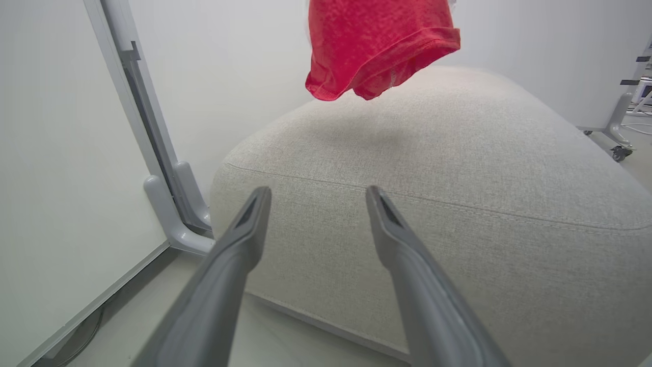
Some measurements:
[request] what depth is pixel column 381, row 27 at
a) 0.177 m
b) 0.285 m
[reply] b)
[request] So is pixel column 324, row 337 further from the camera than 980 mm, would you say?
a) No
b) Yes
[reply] a)
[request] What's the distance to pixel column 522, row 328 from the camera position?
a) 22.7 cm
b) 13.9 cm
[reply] a)
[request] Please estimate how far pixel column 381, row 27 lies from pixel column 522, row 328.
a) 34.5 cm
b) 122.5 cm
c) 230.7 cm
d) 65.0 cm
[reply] a)
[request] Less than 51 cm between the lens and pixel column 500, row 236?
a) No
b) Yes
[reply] b)
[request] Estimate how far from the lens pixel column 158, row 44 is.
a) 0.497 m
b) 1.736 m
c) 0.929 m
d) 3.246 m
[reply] a)
